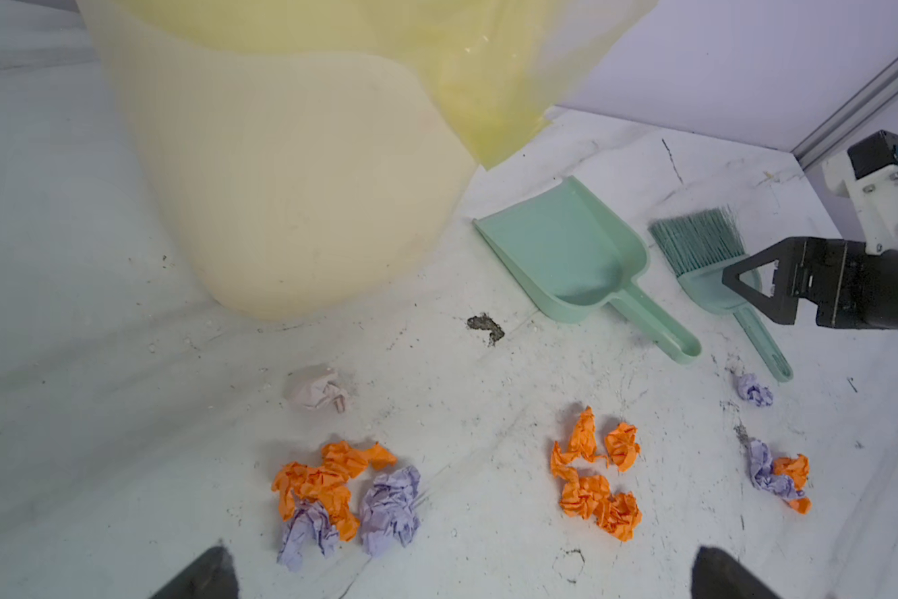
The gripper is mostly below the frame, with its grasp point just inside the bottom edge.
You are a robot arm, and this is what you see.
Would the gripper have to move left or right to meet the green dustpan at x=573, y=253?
Confirmed: right.
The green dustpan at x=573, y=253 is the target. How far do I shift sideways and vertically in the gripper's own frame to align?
It's 0.106 meters right and 0.060 meters down.
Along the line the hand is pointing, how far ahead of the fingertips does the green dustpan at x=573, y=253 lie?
Looks like 0.360 meters.
